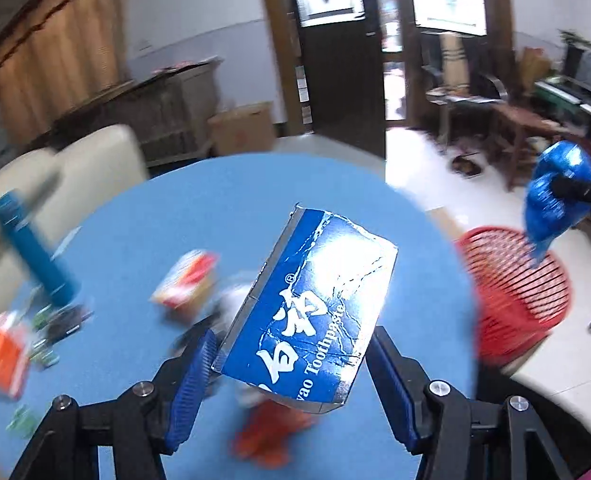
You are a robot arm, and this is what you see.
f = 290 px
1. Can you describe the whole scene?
A black gripper holds up a printed box over a blue table scattered with blurry small items. To the right, a red basket sits beyond the table edge, with something blue and shiny held above it by another dark gripper. Behind are a pale sofa, a cardboard box, a dark door and some chairs.
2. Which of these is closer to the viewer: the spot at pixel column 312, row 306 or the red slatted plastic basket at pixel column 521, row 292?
spot at pixel column 312, row 306
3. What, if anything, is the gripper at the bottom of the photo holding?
It is holding a blue box with white lettering between its two black fingers.
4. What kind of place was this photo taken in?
It was taken indoors, in a room with a sofa, chairs and a pale, shiny floor.
